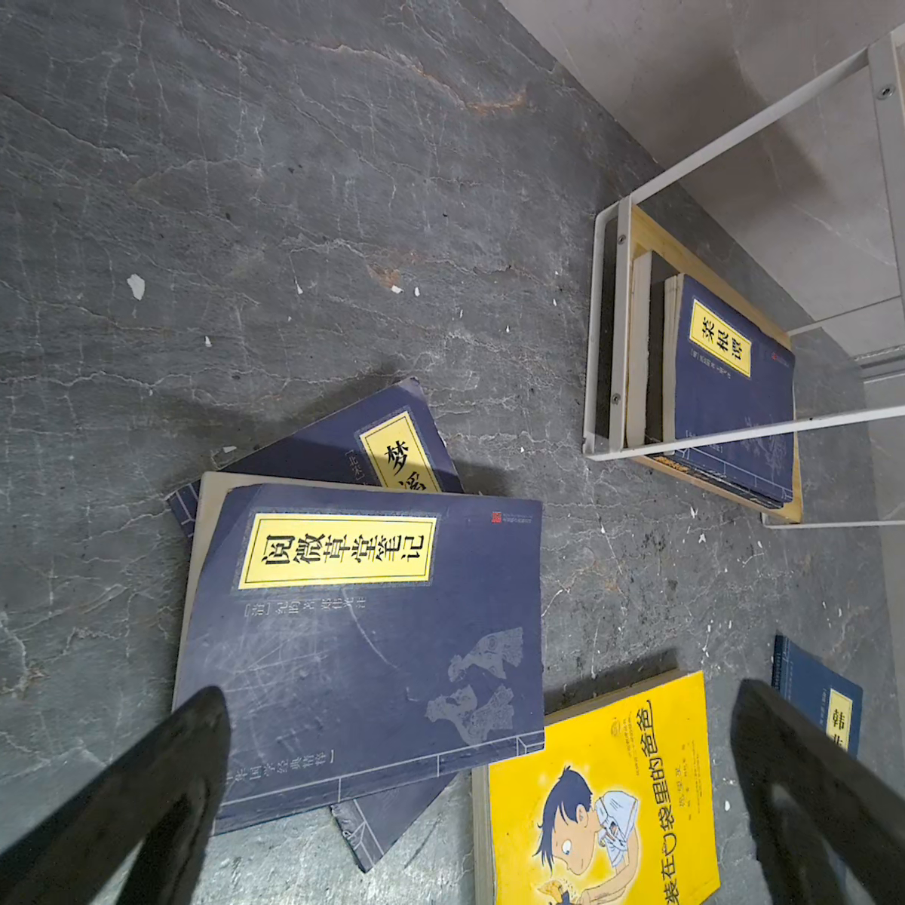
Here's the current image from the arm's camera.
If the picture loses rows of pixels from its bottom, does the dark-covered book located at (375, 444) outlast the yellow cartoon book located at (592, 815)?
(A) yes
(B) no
A
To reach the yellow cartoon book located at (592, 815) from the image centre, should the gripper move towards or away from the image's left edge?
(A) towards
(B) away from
B
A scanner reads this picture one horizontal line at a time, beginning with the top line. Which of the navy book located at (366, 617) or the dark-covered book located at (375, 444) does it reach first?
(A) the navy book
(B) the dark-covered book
B
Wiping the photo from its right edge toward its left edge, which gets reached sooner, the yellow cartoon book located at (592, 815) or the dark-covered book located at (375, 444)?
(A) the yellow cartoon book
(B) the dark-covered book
A
